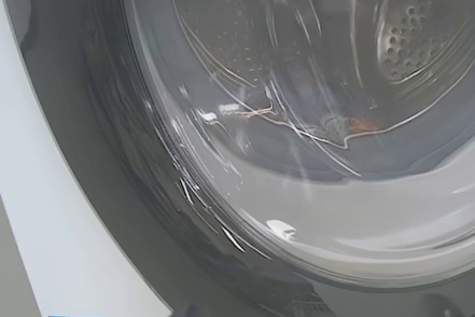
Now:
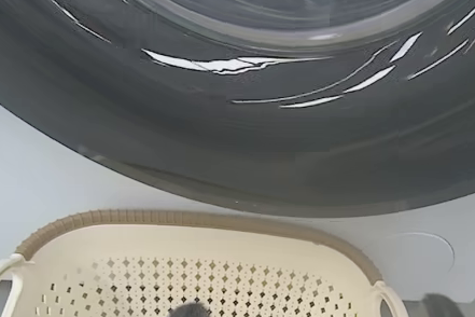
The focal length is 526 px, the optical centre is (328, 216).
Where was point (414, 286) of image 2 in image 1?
out of view
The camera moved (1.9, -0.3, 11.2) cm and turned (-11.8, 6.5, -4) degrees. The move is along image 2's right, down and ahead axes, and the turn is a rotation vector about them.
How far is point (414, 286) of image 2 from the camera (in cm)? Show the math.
In image 1: out of view, so can't triangulate
Estimated depth ≈ 53.8 cm
